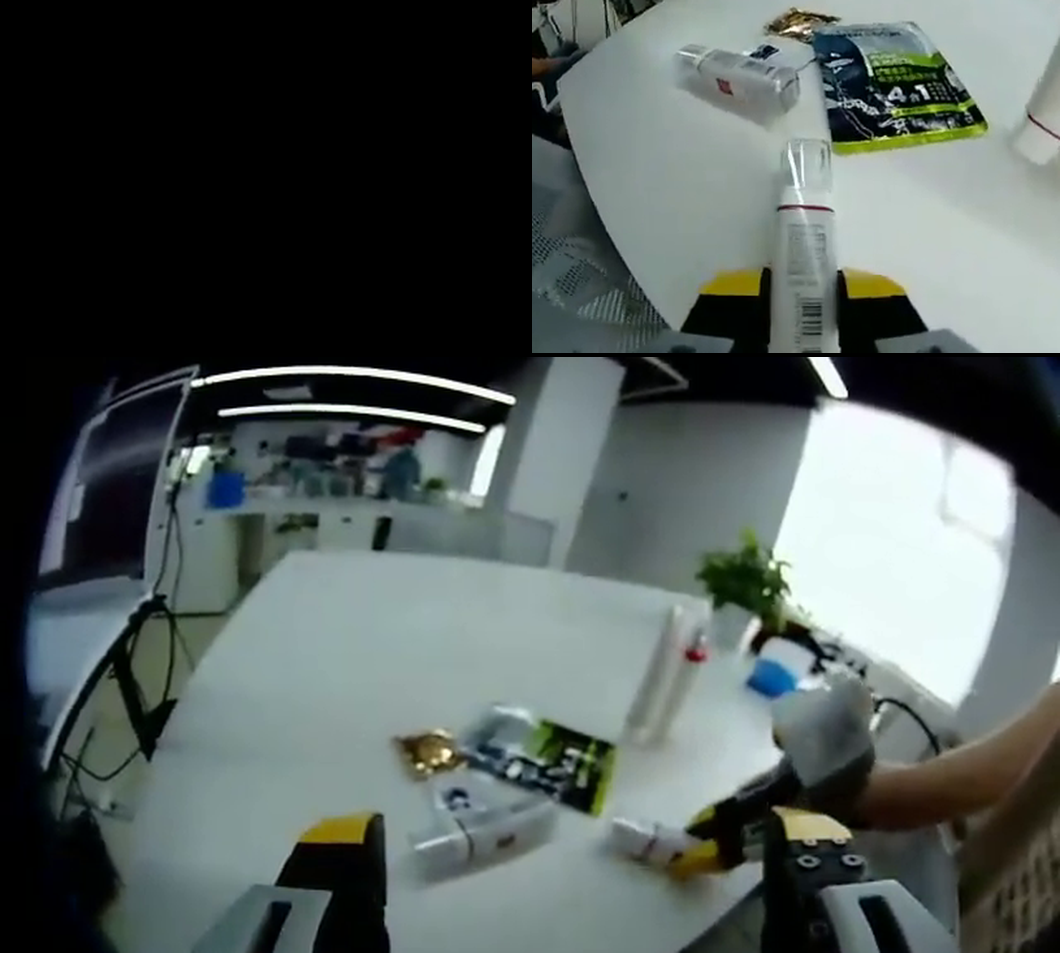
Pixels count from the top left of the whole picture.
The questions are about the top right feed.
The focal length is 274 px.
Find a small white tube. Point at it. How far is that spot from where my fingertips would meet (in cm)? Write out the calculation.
Where the fingertips would meet: pixel (830, 260), depth: about 12.8 cm
Small white tube: pixel (803, 252), depth: about 10.9 cm
Ahead = object depth - fingertip depth = 10.9 - 12.8 = -1.9 cm
Right of the fingertips: about -1.3 cm
Down from the fingertips: about -1.2 cm
Straight-line distance = sqrt(ahead^2 + right^2 + down^2) = sqrt((-1.9)^2 + (-1.3)^2 + (-1.2)^2) = 2.6 cm
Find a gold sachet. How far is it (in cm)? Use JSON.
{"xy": [801, 24], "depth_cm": 27.6}
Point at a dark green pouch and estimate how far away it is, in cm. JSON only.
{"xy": [898, 84], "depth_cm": 20.4}
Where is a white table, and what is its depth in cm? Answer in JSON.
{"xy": [953, 228], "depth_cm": 13.7}
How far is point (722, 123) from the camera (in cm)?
20.0
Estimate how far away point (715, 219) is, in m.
0.155
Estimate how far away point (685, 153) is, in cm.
18.7
